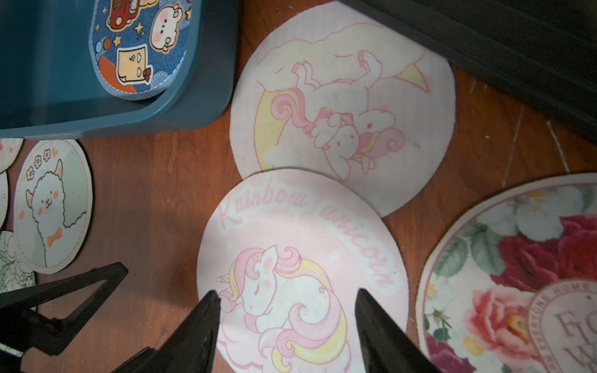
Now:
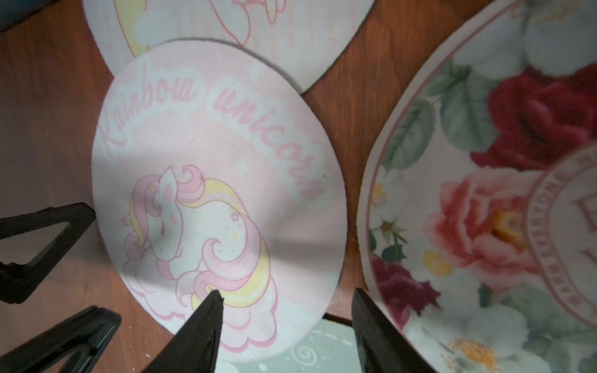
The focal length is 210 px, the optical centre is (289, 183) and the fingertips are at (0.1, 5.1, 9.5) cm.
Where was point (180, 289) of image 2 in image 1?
[263, 342]
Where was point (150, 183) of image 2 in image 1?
[254, 254]
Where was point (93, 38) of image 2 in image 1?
[231, 151]
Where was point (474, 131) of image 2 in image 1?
[491, 262]
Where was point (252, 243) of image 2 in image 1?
[333, 312]
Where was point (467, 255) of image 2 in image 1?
[492, 342]
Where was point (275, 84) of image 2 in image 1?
[365, 209]
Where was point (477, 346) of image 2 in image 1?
out of view
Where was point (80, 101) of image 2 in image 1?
[205, 185]
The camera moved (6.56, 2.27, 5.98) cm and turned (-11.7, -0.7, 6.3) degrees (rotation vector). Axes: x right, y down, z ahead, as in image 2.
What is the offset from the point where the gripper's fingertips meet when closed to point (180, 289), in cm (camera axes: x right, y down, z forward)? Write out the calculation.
In image 1: (263, 342)
Lens distortion: small
Corrected for the turn = (263, 342) rotated by (11.7, 0.7, -6.3) degrees = (282, 284)
Disparity in x = 282 - 180 = 102 px
Pixels from centre = 282 - 289 = -7 px
Depth = (focal length * move right - pixels from centre * move ahead) / disparity = (210 * 6.56 - (-7) * 5.98) / 102 = (1377.6 - (-41.86)) / 102 = 1419.46 / 102 = 13.9 cm
Right of the camera: about -7.2 cm
Down from the camera: about 6.5 cm
From the fingertips = (right, down, depth) - fingertips = (-7.2, 6.5, 13.9) - (0.1, 5.1, 9.5) = (-7.3, 1.4, 4.4) cm
Between the fingers? no
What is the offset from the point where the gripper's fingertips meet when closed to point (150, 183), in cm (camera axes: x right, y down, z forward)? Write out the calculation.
In image 1: (254, 254)
Lens distortion: small
Corrected for the turn = (254, 254) rotated by (11.7, 0.7, -6.3) degrees = (264, 212)
Disparity in x = 264 - 150 = 114 px
Pixels from centre = 264 - 289 = -25 px
Depth = (focal length * move right - pixels from centre * move ahead) / disparity = (210 * 6.56 - (-25) * 5.98) / 114 = (1377.6 - (-149.5)) / 114 = 1527.1 / 114 = 13.4 cm
Right of the camera = (x - centre x) * depth / focal length = (150 - 289) * 13.4 / 210 = -8.9 cm
Down from the camera = (y - centre y) * depth / focal length = (183 - 183) * 13.4 / 210 = 0.0 cm
From the fingertips = (right, down, depth) - fingertips = (-8.9, 0.0, 13.4) - (0.1, 5.1, 9.5) = (-9.0, -5.1, 3.9) cm
Between the fingers? no
